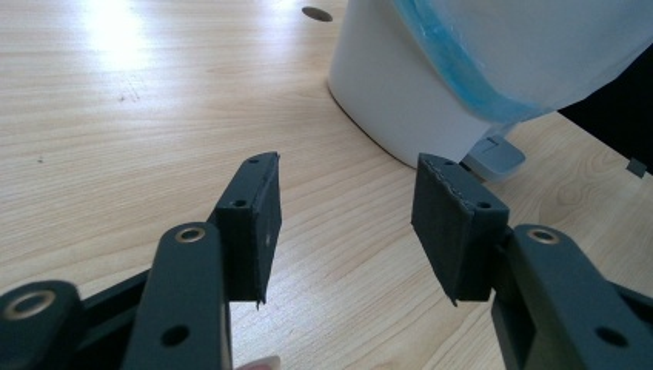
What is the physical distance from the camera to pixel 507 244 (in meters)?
0.08

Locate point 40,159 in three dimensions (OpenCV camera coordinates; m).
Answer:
(-0.176, -0.016, 0.204)

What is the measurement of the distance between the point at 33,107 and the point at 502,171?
0.36 meters

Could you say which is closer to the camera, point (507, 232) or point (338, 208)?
point (507, 232)

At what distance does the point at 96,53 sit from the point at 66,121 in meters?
0.10

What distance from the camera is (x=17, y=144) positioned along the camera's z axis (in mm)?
206

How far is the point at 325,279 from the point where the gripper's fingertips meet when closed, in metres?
0.12

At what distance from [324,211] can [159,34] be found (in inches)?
10.26

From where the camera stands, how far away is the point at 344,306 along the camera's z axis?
19.7cm

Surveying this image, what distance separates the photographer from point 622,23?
189mm

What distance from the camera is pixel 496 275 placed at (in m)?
0.08

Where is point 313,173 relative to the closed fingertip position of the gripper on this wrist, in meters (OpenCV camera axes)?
(-0.015, -0.005, 0.158)

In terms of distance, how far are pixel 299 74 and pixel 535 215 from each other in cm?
27.6

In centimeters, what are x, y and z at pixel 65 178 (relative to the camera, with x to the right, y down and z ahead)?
(-15.8, -0.4, 20.0)

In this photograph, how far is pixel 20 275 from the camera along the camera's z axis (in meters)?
0.16

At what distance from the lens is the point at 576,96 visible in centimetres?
24.2

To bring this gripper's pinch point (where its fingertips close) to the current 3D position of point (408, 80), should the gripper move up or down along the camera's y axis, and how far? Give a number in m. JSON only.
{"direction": "up", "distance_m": 0.078}

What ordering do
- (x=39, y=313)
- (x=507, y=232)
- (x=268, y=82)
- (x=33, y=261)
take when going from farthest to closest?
(x=268, y=82) > (x=33, y=261) > (x=507, y=232) > (x=39, y=313)

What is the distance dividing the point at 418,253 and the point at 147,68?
0.28 metres

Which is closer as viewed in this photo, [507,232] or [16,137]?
[507,232]

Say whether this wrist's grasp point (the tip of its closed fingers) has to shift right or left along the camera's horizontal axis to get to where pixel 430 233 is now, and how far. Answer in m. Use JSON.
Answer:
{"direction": "right", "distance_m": 0.026}

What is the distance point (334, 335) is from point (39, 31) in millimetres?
347

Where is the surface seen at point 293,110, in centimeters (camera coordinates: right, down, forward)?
(-3.1, -7.1, 31.5)

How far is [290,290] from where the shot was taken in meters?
0.19

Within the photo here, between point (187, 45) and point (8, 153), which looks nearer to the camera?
point (8, 153)

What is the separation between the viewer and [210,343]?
0.05m

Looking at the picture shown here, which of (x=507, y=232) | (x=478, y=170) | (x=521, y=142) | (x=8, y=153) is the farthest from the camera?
(x=521, y=142)
